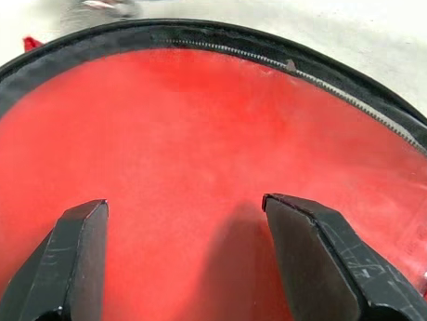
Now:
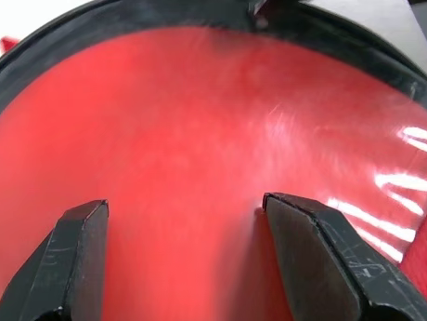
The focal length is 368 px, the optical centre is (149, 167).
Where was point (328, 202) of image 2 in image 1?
hidden
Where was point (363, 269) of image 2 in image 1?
on the gripper
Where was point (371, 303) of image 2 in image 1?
on the gripper
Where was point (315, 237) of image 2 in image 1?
on the gripper
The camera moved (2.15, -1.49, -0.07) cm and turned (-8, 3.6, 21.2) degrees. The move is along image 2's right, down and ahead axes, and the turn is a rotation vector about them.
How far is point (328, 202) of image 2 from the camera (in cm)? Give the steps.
In image 1: hidden, so can't triangulate
Depth by eye ≈ 11.3 cm
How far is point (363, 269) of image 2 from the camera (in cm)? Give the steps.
In image 1: it moves with the camera, so can't triangulate
Depth by eye ≈ 6.5 cm
